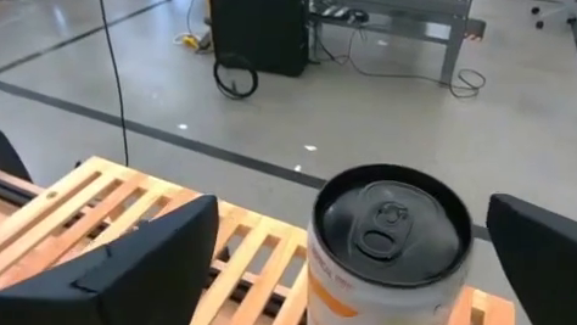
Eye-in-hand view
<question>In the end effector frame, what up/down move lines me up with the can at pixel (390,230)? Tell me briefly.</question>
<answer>Move 2.0 cm down.</answer>
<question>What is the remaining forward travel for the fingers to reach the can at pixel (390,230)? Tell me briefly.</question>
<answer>Around 2.0 cm forward.</answer>
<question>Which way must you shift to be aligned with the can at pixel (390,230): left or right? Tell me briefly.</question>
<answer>The answer is right.</answer>
